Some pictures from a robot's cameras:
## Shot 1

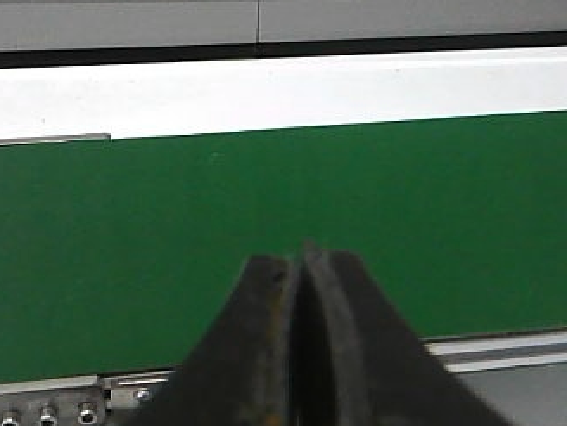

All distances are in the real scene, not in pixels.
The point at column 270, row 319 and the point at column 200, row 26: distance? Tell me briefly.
Approximately 546 mm.
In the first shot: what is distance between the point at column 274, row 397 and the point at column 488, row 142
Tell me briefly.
approx 395 mm
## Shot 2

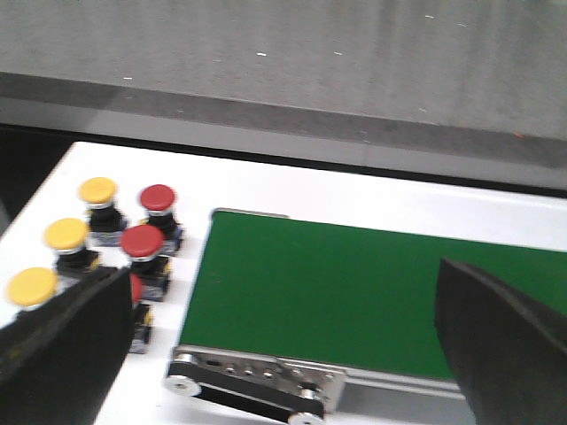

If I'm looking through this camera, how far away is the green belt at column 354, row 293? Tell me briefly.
That's 376 mm.
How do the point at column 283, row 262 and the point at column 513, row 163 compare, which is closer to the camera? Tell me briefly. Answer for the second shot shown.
The closer one is the point at column 283, row 262.
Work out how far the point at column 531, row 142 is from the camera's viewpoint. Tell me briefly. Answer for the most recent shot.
Close to 554 mm.
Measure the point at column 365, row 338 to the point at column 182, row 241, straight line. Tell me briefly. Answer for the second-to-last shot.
Around 308 mm, point to point.
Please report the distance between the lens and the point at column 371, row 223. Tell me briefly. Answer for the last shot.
Depth: 542 mm.
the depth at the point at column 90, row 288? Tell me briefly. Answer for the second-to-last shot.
Depth: 373 mm.
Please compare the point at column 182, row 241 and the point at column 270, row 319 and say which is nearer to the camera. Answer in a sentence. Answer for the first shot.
It looks like the point at column 270, row 319 is nearer.
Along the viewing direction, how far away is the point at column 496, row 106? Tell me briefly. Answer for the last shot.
Maybe 596 mm.
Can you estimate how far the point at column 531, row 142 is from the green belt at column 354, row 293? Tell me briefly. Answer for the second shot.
~343 mm
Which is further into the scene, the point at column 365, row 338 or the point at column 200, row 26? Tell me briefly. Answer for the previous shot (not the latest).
The point at column 200, row 26 is farther.
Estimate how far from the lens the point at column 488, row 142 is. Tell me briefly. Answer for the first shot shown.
Approximately 456 mm.
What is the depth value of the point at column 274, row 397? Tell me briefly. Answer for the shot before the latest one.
82 mm from the camera.
